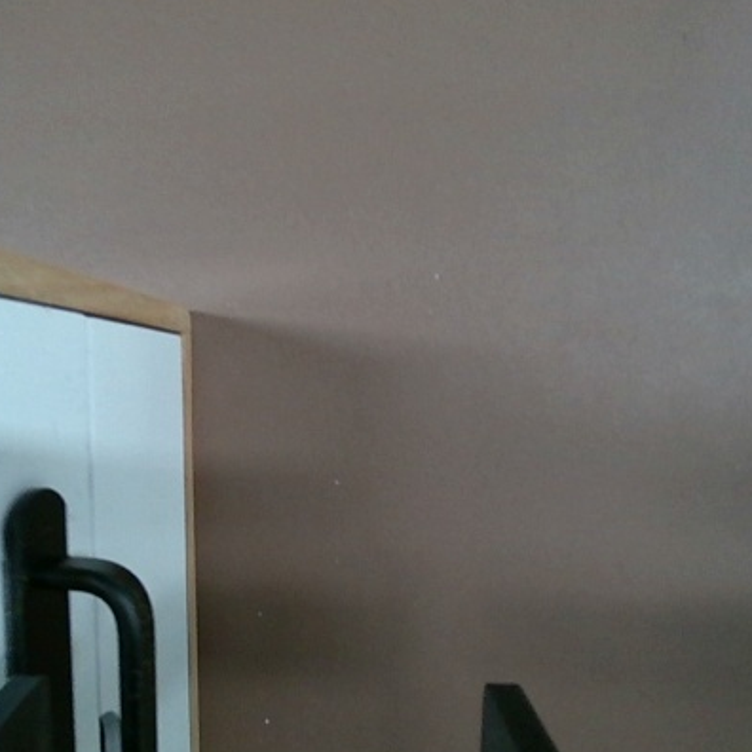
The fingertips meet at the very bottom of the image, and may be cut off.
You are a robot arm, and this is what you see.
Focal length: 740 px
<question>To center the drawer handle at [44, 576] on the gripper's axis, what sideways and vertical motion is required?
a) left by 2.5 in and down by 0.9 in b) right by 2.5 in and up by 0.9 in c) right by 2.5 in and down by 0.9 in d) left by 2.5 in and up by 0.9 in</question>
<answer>d)</answer>
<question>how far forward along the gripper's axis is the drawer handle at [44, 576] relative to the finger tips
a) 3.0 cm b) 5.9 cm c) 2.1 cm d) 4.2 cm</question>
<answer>d)</answer>
